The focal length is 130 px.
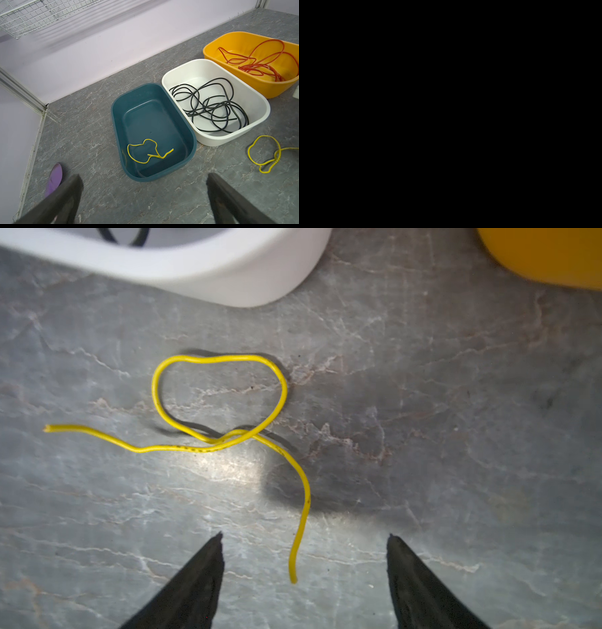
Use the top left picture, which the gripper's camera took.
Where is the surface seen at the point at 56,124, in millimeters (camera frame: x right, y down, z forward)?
(-368, 47, 474)

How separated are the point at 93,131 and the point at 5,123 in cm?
32.0

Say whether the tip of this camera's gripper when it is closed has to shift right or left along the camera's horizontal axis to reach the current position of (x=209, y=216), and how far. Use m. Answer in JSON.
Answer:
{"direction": "right", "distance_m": 0.116}

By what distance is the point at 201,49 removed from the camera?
543 mm

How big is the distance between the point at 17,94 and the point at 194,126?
2.261 ft

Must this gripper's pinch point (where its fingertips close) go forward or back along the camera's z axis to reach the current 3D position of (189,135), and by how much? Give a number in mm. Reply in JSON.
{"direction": "forward", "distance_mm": 192}

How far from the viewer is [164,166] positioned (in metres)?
0.30

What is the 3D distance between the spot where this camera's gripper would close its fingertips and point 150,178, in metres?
0.15

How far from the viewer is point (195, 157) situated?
305 millimetres

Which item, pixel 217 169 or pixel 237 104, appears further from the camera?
pixel 237 104

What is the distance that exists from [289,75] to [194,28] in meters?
0.42

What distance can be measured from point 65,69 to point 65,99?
13.0 centimetres

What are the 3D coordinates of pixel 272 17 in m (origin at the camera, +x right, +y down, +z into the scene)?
(0.521, -0.378, 0.566)

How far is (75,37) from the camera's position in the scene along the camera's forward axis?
477 millimetres

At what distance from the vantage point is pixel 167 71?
0.51 m

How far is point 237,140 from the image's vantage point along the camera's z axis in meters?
0.31

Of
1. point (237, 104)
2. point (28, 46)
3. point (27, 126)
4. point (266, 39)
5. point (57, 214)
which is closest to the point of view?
point (57, 214)

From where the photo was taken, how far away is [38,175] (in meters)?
0.36

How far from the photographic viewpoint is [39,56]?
18.47 inches

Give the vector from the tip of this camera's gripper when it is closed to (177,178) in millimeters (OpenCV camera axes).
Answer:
(67, 88, 194)

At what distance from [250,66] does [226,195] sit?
1.553 feet

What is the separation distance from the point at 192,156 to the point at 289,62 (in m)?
0.40

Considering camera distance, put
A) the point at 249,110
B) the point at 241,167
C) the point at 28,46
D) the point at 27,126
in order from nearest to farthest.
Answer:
the point at 241,167
the point at 249,110
the point at 28,46
the point at 27,126

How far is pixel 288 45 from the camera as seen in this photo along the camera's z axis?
1.190ft

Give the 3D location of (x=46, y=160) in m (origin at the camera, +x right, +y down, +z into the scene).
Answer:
(-0.332, 0.146, 0.388)

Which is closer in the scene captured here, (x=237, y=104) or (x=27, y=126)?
(x=237, y=104)

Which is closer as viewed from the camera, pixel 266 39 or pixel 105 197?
pixel 105 197
